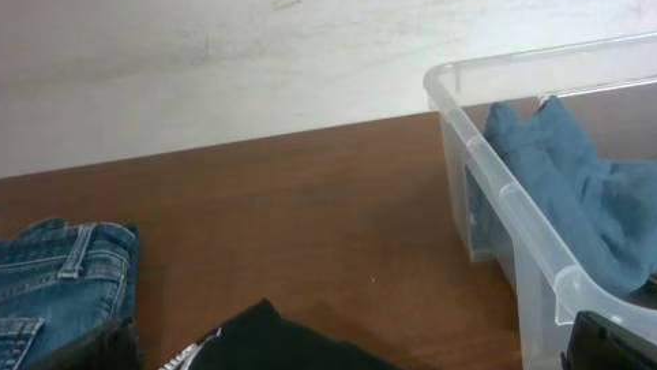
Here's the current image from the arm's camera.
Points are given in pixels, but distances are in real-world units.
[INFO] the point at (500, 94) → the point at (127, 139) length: 52.3 cm.
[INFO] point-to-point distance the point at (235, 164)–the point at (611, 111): 42.4 cm.
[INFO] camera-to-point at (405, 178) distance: 47.9 cm.
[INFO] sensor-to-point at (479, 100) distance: 34.4 cm.
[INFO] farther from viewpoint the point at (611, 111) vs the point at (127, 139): The point at (127, 139).
